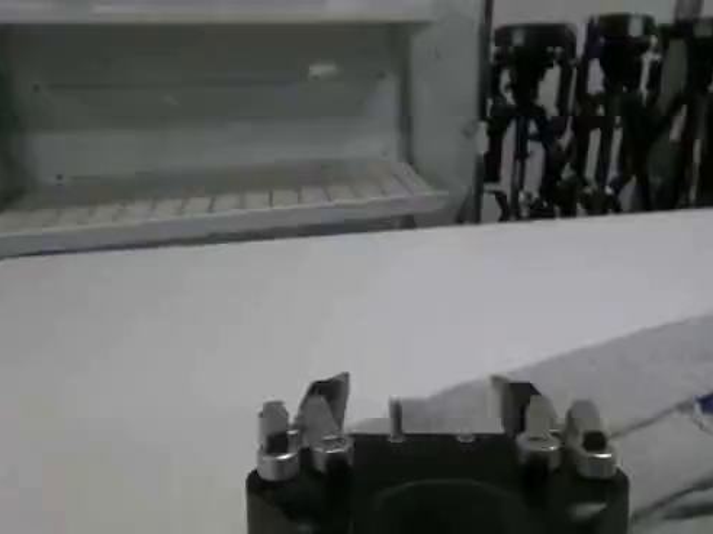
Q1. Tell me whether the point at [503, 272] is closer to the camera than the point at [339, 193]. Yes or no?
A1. yes

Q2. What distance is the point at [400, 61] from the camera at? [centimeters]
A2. 125.0 cm

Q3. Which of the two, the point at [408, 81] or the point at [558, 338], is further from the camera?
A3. the point at [408, 81]

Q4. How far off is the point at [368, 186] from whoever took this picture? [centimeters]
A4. 108.6 cm

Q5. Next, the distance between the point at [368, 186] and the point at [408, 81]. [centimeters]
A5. 32.2 cm

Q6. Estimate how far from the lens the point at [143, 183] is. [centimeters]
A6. 116.3 cm

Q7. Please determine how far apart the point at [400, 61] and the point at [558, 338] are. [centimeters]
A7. 104.9 cm

